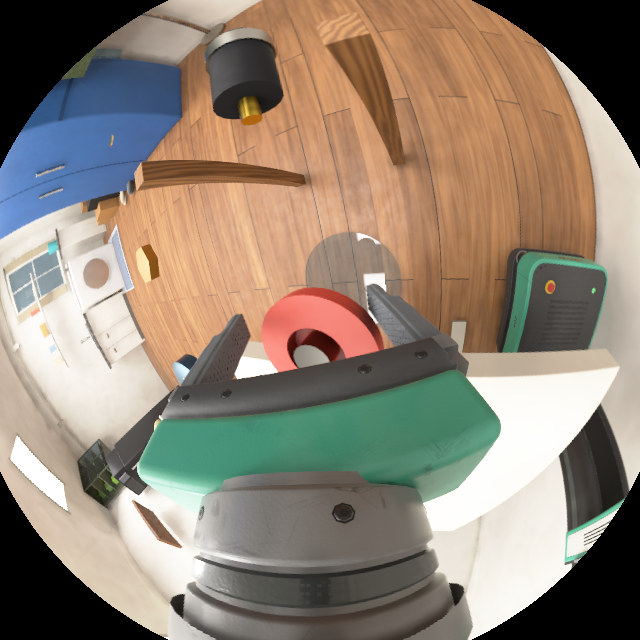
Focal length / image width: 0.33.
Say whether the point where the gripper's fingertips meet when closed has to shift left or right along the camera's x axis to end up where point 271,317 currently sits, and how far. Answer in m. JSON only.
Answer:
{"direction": "left", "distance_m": 0.032}

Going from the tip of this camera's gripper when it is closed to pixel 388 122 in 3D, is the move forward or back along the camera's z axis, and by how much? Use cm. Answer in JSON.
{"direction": "forward", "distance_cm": 10.3}

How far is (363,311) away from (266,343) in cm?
10.5

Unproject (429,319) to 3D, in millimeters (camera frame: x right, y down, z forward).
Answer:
(518, -2, 919)

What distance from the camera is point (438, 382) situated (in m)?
0.053

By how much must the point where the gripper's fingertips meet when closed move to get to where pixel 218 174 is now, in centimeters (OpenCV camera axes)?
(-25.7, -37.8, 24.4)

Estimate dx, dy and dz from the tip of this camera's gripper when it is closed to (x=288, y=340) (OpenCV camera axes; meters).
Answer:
(-0.017, 0.027, 0.015)

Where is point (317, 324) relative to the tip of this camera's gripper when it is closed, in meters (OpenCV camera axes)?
(0.011, 0.011, -0.011)

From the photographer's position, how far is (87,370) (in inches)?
86.05

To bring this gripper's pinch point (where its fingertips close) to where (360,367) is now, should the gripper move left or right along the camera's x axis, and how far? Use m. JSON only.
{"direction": "right", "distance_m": 0.026}

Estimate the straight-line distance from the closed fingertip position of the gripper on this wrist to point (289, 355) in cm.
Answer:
5.2

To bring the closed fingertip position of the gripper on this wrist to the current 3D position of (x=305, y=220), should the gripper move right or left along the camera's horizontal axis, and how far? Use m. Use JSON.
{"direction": "left", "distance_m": 0.056}

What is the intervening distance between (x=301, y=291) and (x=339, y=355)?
0.073m

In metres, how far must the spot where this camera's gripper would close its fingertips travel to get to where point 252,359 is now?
0.128

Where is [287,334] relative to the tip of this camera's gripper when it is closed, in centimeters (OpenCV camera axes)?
(-1.7, 2.1, 0.9)

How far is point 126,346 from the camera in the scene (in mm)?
2604

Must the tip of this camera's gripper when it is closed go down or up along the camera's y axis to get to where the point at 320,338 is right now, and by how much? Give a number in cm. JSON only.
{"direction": "down", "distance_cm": 2.4}

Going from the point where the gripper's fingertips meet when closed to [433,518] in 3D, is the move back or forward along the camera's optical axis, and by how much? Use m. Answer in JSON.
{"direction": "forward", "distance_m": 0.189}

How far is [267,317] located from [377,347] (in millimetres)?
102

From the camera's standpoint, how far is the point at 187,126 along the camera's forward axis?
0.843 m
